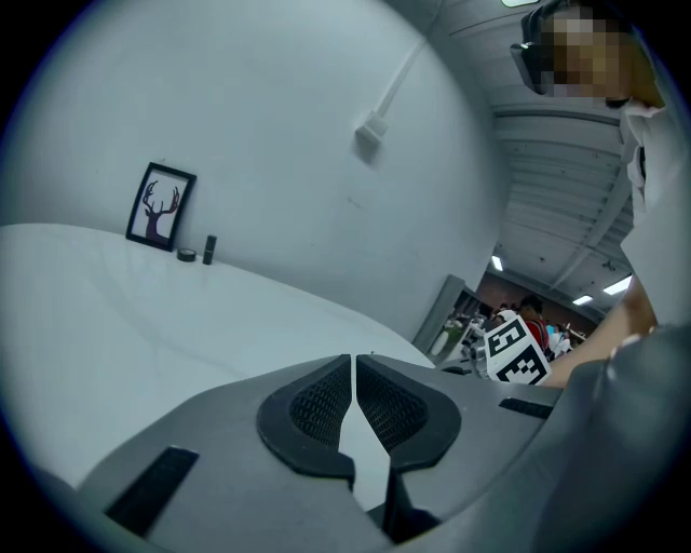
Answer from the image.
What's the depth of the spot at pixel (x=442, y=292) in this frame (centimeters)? ~110.6cm
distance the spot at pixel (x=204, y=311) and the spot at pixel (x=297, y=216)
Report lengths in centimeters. ~36.0cm
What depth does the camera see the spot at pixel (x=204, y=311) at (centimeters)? ~21.9cm
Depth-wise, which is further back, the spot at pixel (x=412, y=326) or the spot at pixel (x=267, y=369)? the spot at pixel (x=412, y=326)
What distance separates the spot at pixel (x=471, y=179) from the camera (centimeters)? ~86.8cm
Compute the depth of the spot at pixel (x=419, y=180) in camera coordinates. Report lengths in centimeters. ~65.1cm
